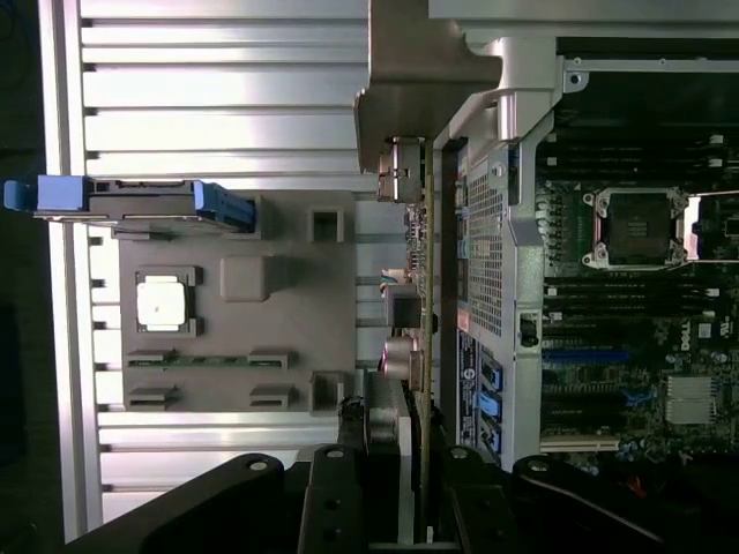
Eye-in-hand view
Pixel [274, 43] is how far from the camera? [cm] It's 41.5 cm away.
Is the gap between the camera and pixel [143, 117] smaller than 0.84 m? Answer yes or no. Yes.
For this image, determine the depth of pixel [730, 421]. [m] Approximately 0.424 m.
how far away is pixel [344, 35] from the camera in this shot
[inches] It's roughly 16.3 in from the lens.
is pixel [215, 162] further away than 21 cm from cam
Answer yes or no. Yes.
